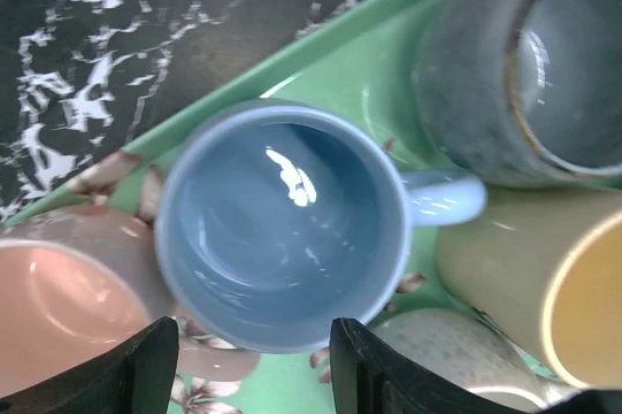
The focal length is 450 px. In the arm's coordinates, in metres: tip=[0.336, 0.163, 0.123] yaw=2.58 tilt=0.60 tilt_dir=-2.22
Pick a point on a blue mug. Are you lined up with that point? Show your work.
Blue mug: pixel (283, 219)
Where the gripper would land if it went straight down: (246, 255)
Offset right in the image ~ 0.020 m
Offset up in the image ~ 0.019 m
Image right, in the arm's axes = (cos(yaw), sin(yaw)) = (cos(2.58), sin(2.58)) = (-0.846, 0.533)
Image up, in the arm's axes = (-sin(yaw), cos(yaw)) = (-0.533, -0.846)
Move = offset right * image right + offset up * image up = 0.020 * (-0.846, 0.533) + 0.019 * (-0.533, -0.846) = (-0.027, -0.005) m
New position = tip + move = (0.336, 0.163) + (-0.027, -0.005) = (0.309, 0.158) m
Distance to move = sqrt((-0.027)**2 + (-0.005)**2) = 0.027 m
Lined up (within 0.02 m)? 0.027 >= 0.02, so no
